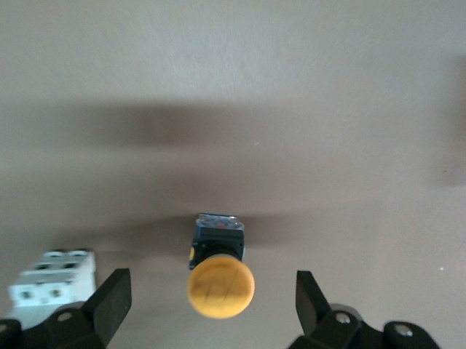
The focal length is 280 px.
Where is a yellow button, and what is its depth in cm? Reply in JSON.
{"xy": [220, 283], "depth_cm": 15.4}
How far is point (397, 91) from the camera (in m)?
0.223
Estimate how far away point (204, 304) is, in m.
0.156
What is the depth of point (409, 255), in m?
0.270
